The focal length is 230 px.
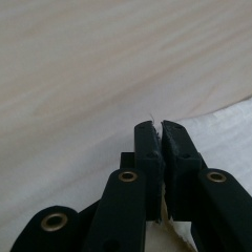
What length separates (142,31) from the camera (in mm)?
177

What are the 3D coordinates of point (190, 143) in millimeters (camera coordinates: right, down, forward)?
(24, 7, 85)

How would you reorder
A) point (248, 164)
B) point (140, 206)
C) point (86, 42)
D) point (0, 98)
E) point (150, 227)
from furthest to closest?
point (86, 42) → point (0, 98) → point (248, 164) → point (150, 227) → point (140, 206)

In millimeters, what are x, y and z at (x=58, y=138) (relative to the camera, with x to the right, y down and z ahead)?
(-39, 7, 134)

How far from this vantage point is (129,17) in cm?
18.4

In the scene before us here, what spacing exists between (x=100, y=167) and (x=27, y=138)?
0.05 meters

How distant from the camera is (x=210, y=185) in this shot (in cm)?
6.8

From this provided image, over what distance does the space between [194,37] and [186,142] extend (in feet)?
0.39

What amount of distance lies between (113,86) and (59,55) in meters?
0.05

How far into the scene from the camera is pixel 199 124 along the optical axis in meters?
0.14

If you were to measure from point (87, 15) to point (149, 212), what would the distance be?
16.4 cm

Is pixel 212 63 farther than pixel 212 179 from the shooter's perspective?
Yes

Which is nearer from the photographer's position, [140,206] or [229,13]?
[140,206]

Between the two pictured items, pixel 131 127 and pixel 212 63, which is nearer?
pixel 131 127

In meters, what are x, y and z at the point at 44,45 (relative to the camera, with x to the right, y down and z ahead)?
(-0.059, -0.058, 0.168)

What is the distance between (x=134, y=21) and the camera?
18.2 centimetres

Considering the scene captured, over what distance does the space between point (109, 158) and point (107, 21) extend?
115 mm

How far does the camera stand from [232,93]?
0.15 metres

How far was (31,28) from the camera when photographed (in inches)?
6.95

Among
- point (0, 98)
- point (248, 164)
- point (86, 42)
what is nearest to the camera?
point (248, 164)

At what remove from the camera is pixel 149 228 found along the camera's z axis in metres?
0.10

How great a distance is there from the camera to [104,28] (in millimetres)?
178
